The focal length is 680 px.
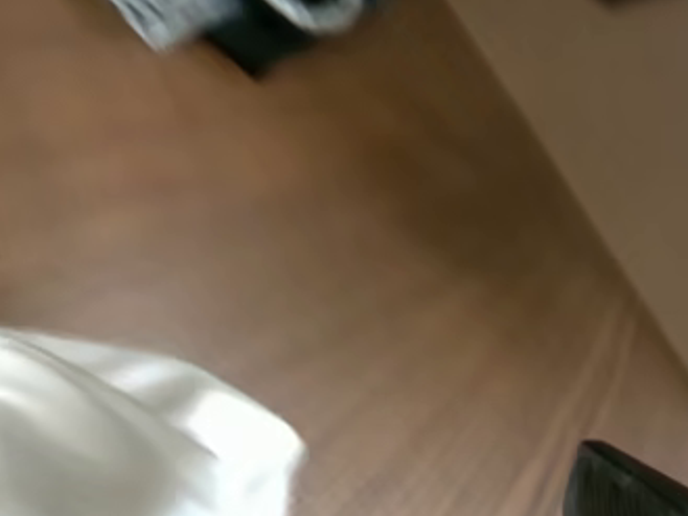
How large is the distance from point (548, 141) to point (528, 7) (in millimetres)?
136

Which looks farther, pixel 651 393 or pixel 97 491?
pixel 651 393

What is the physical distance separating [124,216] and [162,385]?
3.22 inches

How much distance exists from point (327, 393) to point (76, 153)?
169 millimetres

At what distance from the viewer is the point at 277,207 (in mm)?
382

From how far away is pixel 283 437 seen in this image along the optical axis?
306 mm

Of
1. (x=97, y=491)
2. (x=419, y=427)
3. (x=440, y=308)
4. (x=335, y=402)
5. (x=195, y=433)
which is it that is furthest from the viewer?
(x=440, y=308)

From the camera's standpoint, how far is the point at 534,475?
448 millimetres

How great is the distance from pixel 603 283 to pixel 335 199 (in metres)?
0.365

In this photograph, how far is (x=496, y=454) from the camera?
0.429 m

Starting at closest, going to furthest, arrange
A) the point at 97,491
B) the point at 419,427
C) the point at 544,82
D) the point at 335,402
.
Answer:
the point at 97,491 < the point at 335,402 < the point at 419,427 < the point at 544,82

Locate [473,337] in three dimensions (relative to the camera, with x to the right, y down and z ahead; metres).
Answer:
(0.084, 0.053, 0.472)

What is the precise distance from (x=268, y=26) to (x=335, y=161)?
0.316ft

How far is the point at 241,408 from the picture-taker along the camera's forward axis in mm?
291

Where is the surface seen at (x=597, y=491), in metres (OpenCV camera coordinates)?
(0.032, 0.031, 0.095)

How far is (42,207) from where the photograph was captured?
270mm

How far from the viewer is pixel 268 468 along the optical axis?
0.966 ft

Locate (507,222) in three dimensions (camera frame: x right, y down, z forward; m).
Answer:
(0.134, -0.030, 0.594)

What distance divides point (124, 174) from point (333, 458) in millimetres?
169

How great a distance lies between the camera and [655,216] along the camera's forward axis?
713 mm

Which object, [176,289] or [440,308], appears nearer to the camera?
[176,289]

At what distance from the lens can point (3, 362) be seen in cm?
21.7

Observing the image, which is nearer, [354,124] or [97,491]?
[97,491]
